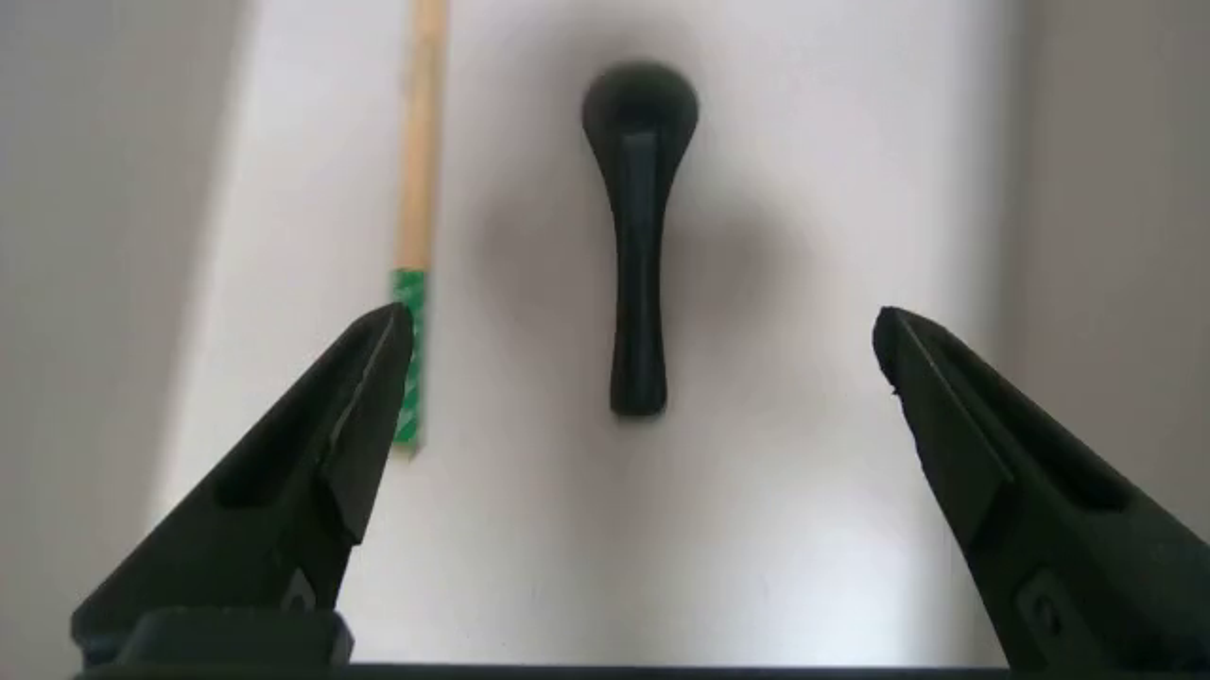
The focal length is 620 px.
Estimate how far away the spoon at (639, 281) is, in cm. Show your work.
True span: about 14.1 cm
Endpoints: (639, 63), (639, 416)
Apparent span = 416 - 63 = 353 px
Distance from the camera = focal length * true span / apparent span = 620 * 14.1 / 353 = 24.8 cm
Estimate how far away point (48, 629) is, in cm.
21.6
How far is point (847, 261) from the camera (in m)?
0.248
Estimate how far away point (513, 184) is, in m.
0.259
